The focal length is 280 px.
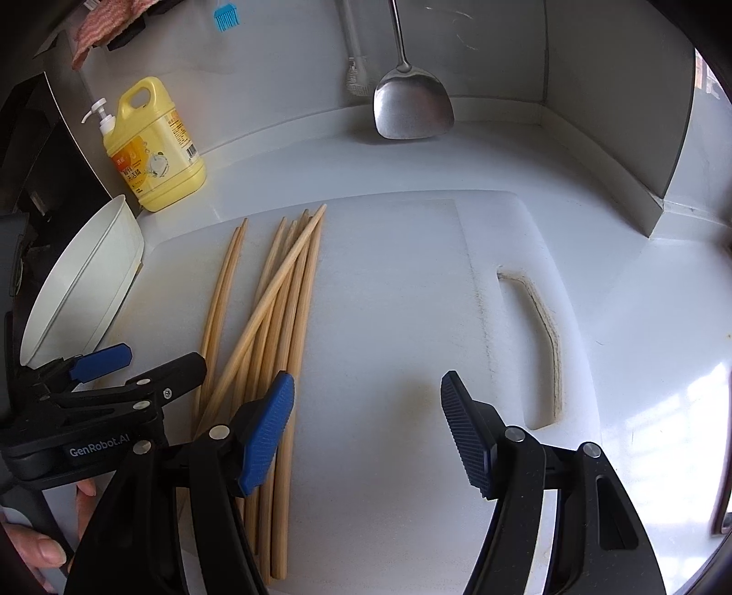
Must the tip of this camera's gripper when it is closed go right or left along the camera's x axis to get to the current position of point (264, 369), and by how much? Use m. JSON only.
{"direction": "left", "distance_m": 0.057}

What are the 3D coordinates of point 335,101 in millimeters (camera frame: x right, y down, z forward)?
(-48, -305, 324)

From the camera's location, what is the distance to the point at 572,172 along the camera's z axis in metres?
0.23

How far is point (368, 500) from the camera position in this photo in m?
0.10

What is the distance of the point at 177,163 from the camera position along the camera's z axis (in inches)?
12.01

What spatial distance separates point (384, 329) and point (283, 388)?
65mm

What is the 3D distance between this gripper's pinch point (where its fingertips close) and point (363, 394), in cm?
0.6

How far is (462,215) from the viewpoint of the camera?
192 millimetres

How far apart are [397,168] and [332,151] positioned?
0.11 meters

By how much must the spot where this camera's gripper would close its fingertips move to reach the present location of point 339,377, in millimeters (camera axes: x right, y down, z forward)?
(-16, -3, 11)

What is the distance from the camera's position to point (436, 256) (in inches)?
6.81

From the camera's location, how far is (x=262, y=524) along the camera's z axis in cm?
9.7

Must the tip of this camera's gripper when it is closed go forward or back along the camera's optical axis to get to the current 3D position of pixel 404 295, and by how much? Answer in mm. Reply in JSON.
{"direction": "forward", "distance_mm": 31}

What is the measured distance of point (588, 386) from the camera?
4.40 inches

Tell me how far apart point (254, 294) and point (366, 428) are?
0.381 ft

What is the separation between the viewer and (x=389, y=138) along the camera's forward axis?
0.29 m

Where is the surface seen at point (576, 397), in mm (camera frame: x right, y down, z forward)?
(107, 44, 110)

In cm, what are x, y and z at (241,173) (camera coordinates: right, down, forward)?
(-18.3, -20.1, 34.2)

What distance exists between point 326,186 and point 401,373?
0.692ft

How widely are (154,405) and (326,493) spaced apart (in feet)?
0.27

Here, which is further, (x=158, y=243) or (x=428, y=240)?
(x=158, y=243)

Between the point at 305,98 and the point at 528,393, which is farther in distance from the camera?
the point at 305,98

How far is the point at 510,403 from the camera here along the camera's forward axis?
0.12m

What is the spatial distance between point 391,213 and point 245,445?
0.18 meters

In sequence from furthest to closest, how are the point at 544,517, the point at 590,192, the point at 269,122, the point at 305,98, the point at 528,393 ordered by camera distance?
1. the point at 269,122
2. the point at 305,98
3. the point at 590,192
4. the point at 528,393
5. the point at 544,517

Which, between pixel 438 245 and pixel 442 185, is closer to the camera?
pixel 438 245

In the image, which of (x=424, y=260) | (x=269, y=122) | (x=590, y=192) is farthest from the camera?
(x=269, y=122)
